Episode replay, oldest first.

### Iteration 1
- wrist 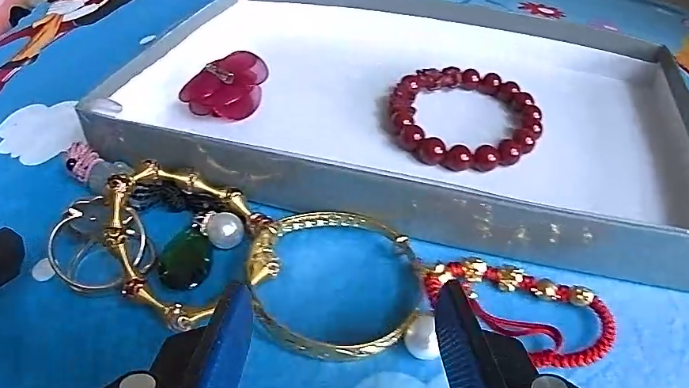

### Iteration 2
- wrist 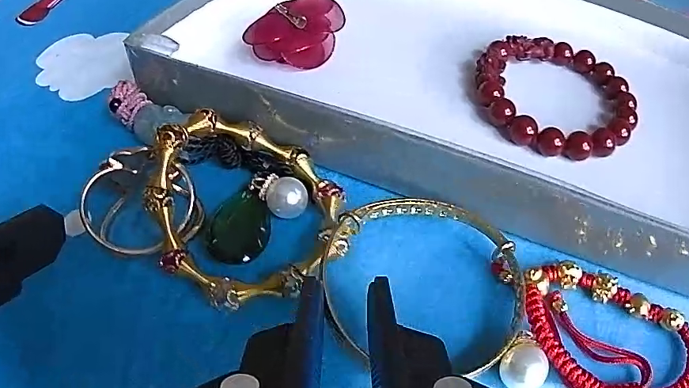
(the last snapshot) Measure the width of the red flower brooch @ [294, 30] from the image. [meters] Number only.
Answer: 0.04
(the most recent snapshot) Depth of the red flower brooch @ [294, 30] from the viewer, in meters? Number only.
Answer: 0.20
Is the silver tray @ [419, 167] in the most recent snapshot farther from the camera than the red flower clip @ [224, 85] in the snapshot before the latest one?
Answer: No
